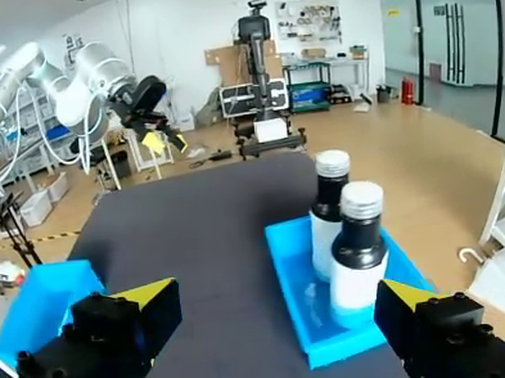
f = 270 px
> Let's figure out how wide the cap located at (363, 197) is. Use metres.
about 0.039 metres
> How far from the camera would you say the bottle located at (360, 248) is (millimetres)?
about 260 millimetres
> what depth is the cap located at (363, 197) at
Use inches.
about 9.7 inches
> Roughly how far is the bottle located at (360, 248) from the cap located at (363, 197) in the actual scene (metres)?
about 0.054 metres
